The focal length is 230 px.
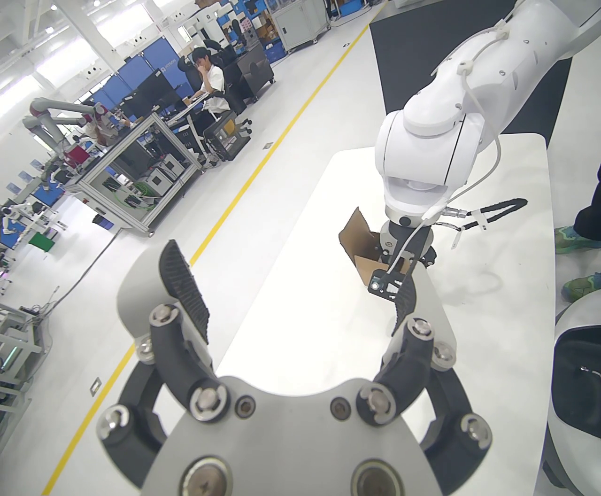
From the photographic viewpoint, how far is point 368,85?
8.422ft

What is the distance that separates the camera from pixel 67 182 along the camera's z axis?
2.583 metres

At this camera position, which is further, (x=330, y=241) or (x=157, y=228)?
(x=157, y=228)

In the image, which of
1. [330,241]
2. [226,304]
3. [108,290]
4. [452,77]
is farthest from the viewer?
[108,290]

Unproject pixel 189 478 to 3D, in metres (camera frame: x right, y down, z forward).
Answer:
(-0.023, 0.050, 0.045)

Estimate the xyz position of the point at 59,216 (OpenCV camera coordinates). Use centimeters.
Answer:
(-586.8, -87.2, 526.7)

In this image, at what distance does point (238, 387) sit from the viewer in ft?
0.200

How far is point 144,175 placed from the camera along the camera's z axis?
2818 mm

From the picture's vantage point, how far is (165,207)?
3.087m

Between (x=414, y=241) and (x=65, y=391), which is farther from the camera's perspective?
(x=65, y=391)

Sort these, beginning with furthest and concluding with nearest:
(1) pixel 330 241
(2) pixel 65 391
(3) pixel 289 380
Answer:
(2) pixel 65 391 > (1) pixel 330 241 > (3) pixel 289 380

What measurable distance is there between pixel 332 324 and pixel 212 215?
2185 mm

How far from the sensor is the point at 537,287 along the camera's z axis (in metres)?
0.355

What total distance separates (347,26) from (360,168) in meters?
6.201

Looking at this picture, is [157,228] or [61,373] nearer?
[61,373]

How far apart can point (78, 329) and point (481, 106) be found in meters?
3.471

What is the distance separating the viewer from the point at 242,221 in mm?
2080

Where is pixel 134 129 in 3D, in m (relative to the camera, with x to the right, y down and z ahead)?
(-1.824, -1.394, 2.464)

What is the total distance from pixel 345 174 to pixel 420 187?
1.728 feet

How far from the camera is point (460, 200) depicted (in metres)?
0.516

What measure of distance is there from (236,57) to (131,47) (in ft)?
10.245

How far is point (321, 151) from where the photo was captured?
2.174 m

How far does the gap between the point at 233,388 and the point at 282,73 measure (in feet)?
19.230
